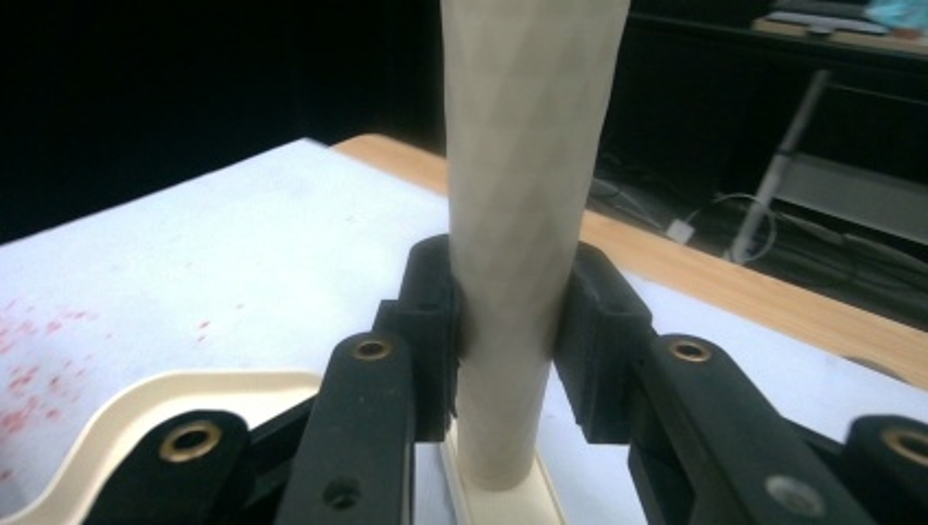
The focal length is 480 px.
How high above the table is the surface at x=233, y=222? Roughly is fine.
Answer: approx. 0 centimeters
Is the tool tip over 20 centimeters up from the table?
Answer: no
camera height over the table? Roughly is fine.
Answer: approx. 21 centimeters
